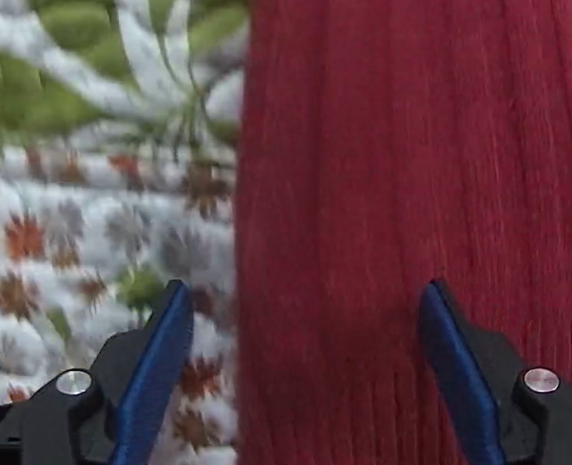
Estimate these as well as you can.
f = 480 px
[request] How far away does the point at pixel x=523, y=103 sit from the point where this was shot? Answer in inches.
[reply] 5.7
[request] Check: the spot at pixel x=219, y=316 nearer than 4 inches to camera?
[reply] No
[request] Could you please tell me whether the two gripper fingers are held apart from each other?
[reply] Yes, they are apart.
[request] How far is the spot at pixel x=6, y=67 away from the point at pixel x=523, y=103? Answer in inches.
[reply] 6.5
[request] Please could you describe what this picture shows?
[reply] A gripper with two dark, blue-padded fingers is over a dark red ribbed fabric lying beside a white fabric printed with flowers and leaves in green, brown and orange.
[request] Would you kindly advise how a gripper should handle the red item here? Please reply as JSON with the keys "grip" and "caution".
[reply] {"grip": "pinch a fold of the fabric gently between both fingers", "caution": "lift slowly so it does not snag or stretch"}
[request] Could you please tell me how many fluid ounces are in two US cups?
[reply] Two US cups contain 16 US fluid ounces.
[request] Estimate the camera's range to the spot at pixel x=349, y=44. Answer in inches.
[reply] 5.1
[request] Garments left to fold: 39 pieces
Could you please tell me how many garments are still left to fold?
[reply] There are 39 pieces left to fold.
